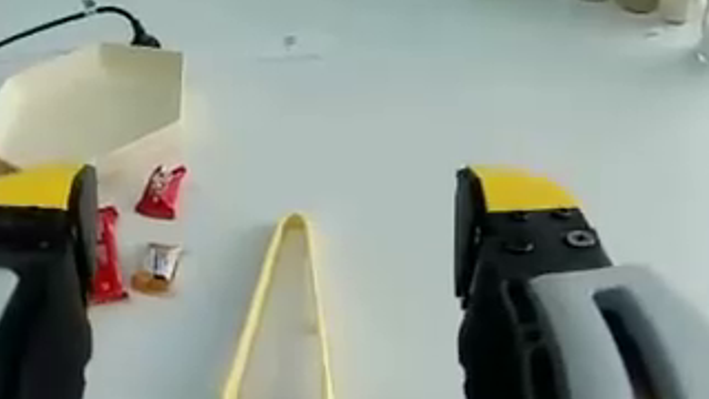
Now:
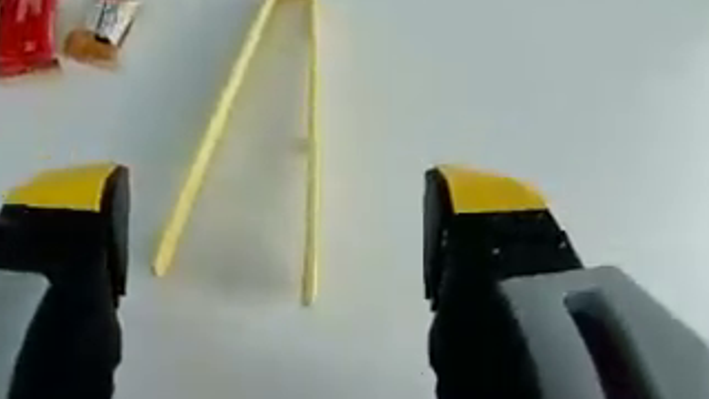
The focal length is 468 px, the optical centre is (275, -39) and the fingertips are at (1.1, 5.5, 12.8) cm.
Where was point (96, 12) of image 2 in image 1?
[150, 258]
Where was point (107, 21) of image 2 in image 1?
[160, 263]
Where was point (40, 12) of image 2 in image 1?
[107, 261]
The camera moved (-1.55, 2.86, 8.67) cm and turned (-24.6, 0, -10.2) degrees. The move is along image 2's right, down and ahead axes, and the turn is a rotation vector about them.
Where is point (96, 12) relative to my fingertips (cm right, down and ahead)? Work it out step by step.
Same point in image 1: (150, 258)
Lens distortion: too large to triangulate
Estimated depth ≈ 19.7 cm
Right of the camera ≈ -8.0 cm
Down from the camera ≈ 2.3 cm
From the fingertips = (right, down, depth) - fingertips = (-8.0, 2.3, 19.7) - (1.1, 5.5, 12.8) = (-9.1, -3.2, 6.9) cm
Is that point where the fingertips would close? no
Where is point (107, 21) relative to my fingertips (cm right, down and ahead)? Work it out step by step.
Same point in image 1: (160, 263)
Lens distortion: too large to triangulate
Estimated depth ≈ 19.3 cm
Right of the camera ≈ -7.3 cm
Down from the camera ≈ 2.6 cm
From the fingertips = (right, down, depth) - fingertips = (-7.3, 2.6, 19.3) - (1.1, 5.5, 12.8) = (-8.4, -2.9, 6.5) cm
Is that point where the fingertips would close? no
